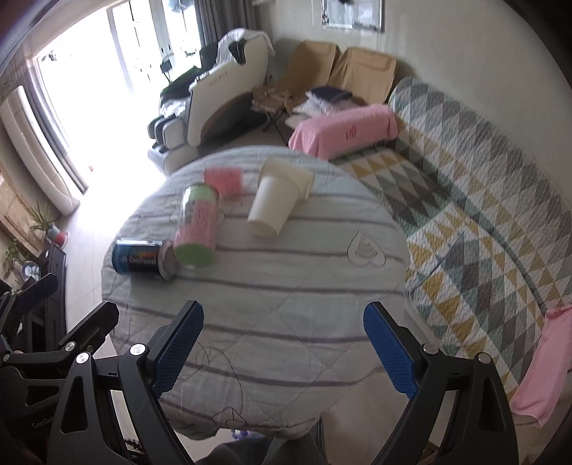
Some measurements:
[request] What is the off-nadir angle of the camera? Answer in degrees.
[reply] 36°
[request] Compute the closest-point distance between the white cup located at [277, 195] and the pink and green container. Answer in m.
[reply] 0.051 metres
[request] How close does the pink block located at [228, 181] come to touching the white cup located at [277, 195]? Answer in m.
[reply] 0.052 metres
